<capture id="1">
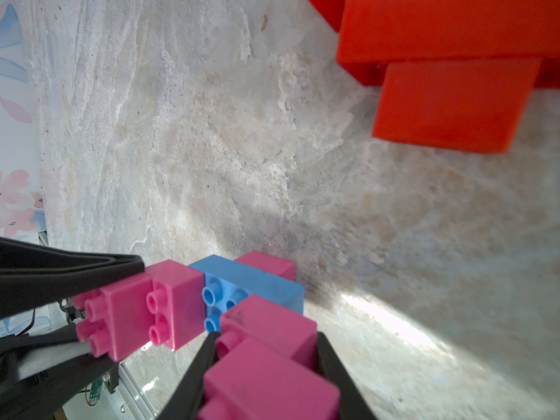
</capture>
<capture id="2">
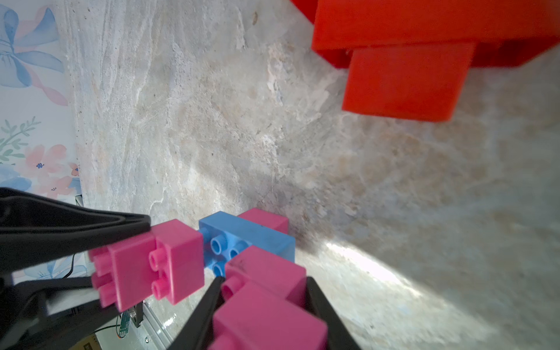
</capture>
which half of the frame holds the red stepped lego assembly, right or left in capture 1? right
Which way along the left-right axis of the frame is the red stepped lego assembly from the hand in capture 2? right
